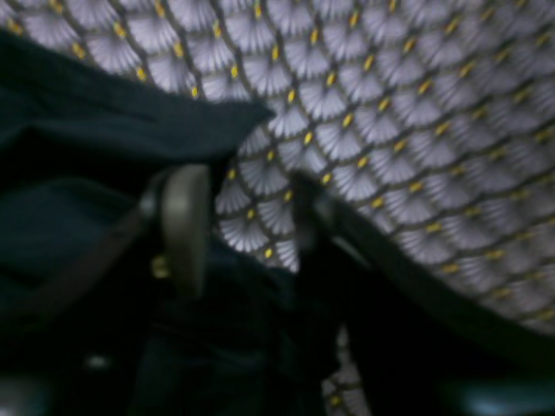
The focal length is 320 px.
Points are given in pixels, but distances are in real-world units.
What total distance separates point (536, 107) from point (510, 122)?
0.059ft

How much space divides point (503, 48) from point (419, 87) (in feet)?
0.190

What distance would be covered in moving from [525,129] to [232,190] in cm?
19.1

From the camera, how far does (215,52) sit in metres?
0.191

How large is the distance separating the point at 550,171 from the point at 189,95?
0.234m

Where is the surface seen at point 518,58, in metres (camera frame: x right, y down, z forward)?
(0.152, -0.095, 0.214)

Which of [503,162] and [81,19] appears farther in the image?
[503,162]

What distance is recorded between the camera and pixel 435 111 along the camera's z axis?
0.703 ft

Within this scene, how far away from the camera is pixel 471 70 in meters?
0.214

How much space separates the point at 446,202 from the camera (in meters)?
0.219

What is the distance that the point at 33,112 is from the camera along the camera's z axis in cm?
17.7

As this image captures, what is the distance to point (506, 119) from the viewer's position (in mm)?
215

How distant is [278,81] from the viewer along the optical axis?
199 millimetres

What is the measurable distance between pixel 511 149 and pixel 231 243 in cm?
18.9

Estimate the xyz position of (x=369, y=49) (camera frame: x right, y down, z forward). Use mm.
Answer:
(57, -100, 206)

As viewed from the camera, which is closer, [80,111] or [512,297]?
[80,111]

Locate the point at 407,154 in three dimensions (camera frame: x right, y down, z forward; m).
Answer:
(0.084, -0.035, 0.215)

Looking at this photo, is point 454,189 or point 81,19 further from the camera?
point 454,189

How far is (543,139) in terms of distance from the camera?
21.6 centimetres

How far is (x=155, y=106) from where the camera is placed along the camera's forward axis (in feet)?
0.616

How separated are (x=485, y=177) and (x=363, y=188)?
78 mm
